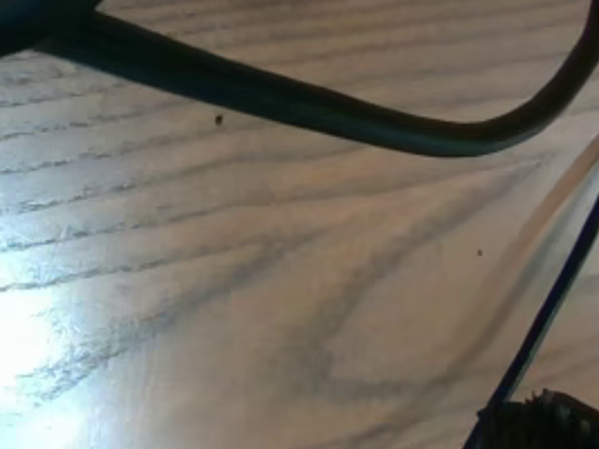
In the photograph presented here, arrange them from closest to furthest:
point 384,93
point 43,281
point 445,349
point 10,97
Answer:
1. point 10,97
2. point 43,281
3. point 384,93
4. point 445,349

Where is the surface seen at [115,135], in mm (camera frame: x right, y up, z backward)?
(-39, 18, -148)

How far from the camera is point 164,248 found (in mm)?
167

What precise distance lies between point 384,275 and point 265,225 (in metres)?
0.046

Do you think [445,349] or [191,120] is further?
[445,349]

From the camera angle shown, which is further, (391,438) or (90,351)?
(391,438)

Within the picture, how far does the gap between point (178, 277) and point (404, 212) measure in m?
0.067

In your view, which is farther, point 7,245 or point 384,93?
point 384,93

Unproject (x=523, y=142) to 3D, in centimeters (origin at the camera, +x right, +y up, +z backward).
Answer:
(6.2, 2.4, -22.0)

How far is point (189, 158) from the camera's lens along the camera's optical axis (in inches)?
6.31

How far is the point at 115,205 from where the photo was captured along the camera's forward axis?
155 millimetres

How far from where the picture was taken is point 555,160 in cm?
23.0

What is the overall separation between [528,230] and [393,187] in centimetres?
6.0

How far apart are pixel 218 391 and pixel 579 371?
154 millimetres

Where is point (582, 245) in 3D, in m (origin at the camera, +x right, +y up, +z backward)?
(0.089, -0.006, -0.256)

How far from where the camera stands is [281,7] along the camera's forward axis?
15.7 cm

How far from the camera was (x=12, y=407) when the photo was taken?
0.162 m

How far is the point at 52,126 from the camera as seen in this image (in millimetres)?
139

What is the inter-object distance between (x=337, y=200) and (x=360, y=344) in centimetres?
5.0

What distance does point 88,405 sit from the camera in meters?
0.174

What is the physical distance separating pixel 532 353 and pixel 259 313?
0.384ft

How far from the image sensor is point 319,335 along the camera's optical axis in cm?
20.8

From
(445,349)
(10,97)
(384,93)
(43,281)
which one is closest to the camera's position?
(10,97)
